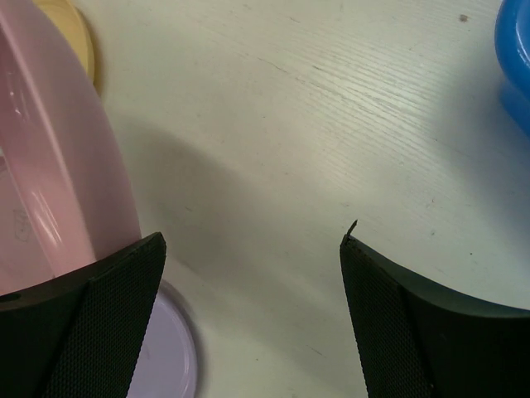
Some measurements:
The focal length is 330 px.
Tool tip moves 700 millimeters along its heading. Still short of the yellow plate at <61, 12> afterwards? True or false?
False.
